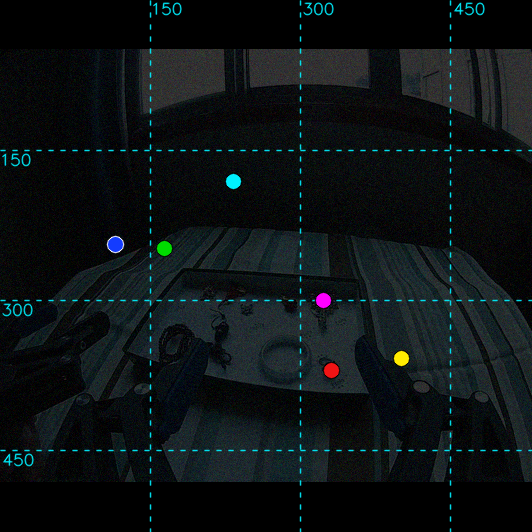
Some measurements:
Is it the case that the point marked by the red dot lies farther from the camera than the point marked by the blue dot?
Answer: no
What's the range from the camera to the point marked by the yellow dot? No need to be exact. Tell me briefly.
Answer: The camera is 10 in from the point marked by the yellow dot.
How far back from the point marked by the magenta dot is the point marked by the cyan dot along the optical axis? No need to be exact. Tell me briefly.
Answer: The point marked by the cyan dot is farther by 19 in.
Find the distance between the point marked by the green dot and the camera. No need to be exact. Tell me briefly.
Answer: The depth is 25 in.
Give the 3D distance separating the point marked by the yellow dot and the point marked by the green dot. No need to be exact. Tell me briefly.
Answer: I get 26 in.
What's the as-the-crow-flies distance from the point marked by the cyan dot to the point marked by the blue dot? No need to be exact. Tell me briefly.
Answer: That's roughly 22 in.
